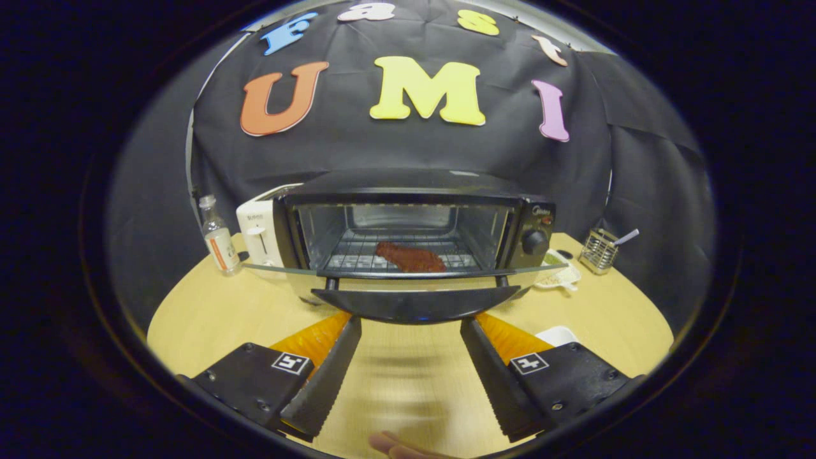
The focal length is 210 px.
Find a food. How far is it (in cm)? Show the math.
Pixel: (415, 260)
Edges: (375, 252), (445, 267)
Apparent size = sqrt((445 - 375)^2 + (267 - 252)^2) = 72 px
Real size: about 11.6 cm
Depth = focal length * real size / apparent size = 210 * 11.6 / 72 = 33.8 cm
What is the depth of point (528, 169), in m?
0.59
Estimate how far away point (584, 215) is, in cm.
69.1
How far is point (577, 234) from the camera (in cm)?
72.7
